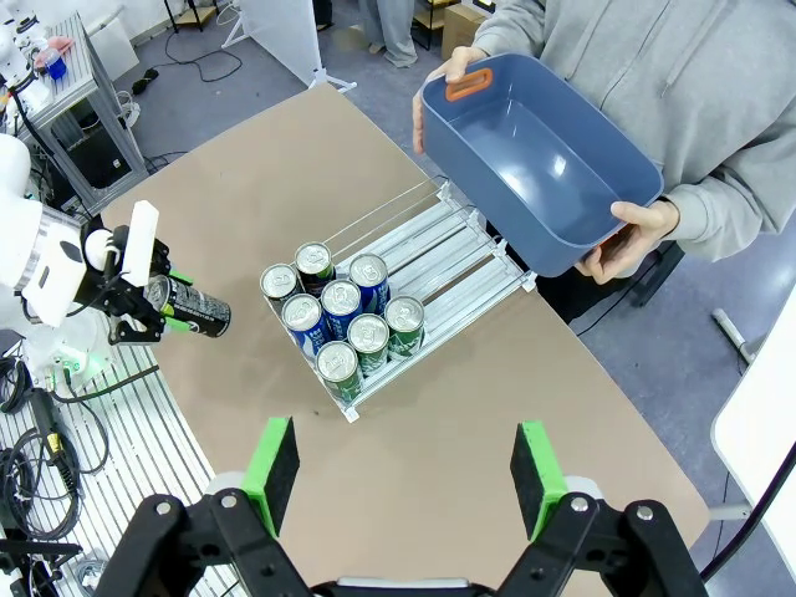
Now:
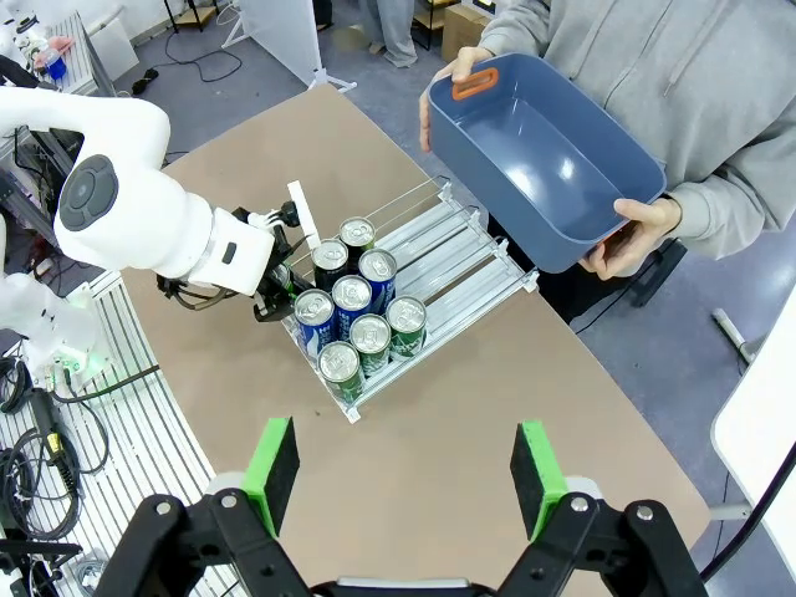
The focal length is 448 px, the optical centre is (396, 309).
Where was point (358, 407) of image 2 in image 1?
[357, 406]
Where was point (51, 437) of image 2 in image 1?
[51, 437]
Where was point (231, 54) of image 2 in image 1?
[232, 54]
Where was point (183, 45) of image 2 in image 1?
[183, 45]
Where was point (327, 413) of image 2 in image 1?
[326, 413]
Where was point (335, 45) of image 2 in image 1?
[335, 45]
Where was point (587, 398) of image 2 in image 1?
[586, 398]
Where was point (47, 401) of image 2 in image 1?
[47, 401]
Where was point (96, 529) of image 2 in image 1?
[96, 529]
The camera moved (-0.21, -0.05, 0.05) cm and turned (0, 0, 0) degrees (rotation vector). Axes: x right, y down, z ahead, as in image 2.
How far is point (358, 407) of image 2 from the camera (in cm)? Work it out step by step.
Same point in image 1: (357, 406)
Lens distortion: small
Without the rotation = (357, 406) rotated by (0, 0, 0) degrees = (357, 406)
Parallax in x = 357 - 358 = -1 px, too small to triangulate
Depth by eye: about 65.8 cm
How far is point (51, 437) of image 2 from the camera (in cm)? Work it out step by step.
Same point in image 1: (51, 437)
Lens distortion: too large to triangulate
Depth by eye: about 70.0 cm
